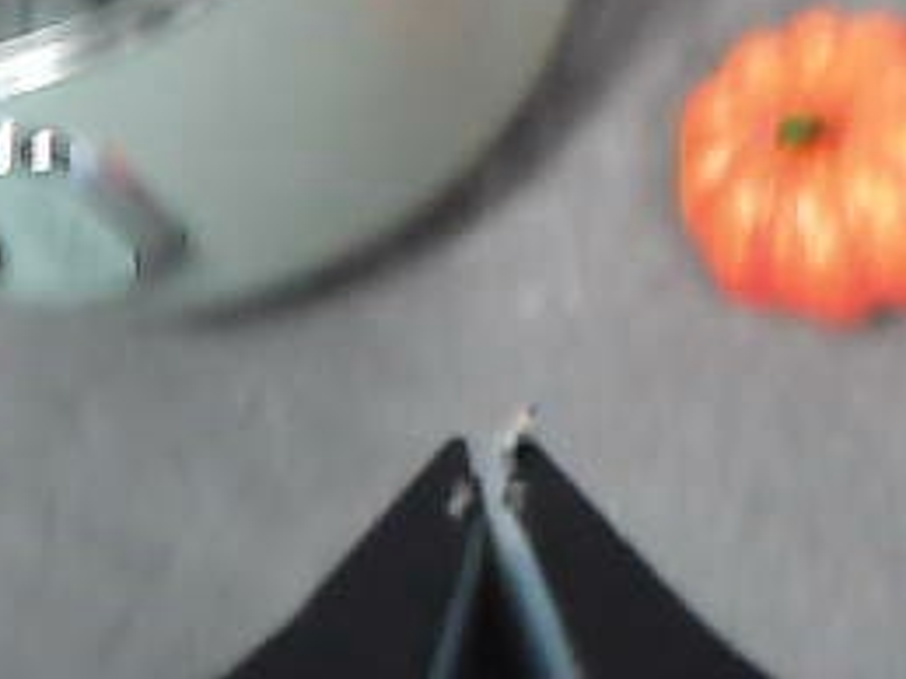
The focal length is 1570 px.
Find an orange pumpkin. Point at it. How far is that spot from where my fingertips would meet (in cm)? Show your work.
Where the fingertips would meet: at (488, 478), depth ≈ 13.4 cm
Orange pumpkin: at (837, 180), depth ≈ 38.4 cm
Forward = object depth - fingertip depth = 38.4 - 13.4 = 25.0 cm
Right of the fingertips ≈ 8.5 cm
Down from the fingertips ≈ -2.4 cm
Straight-line distance = sqrt(forward^2 + right^2 + down^2) = sqrt(25.0^2 + 8.5^2 + (-2.4)^2) = 26.5 cm
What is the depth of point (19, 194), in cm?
39.8
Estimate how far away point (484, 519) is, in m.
0.112
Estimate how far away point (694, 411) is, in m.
0.419
